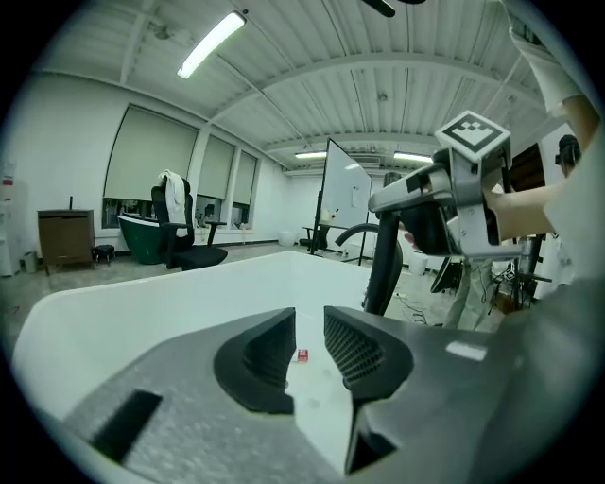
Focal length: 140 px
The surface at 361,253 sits 2313 millimeters from the camera.
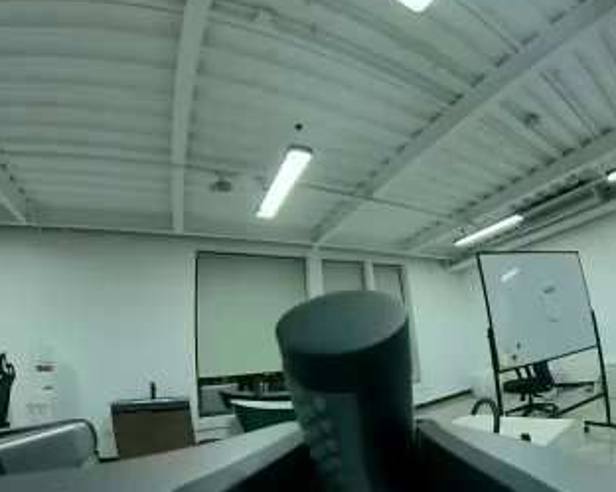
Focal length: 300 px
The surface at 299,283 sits 4613 millimeters from the camera.
